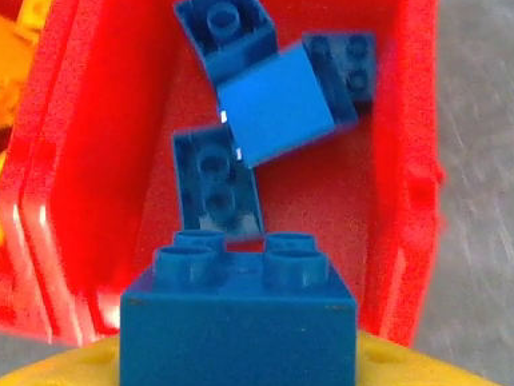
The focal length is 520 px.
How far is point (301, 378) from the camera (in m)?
0.068
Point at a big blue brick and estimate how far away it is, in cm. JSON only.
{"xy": [218, 190], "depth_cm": 20.6}
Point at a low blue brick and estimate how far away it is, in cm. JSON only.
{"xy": [351, 50], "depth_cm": 21.9}
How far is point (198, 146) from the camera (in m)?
0.218
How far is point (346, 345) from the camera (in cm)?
6.8
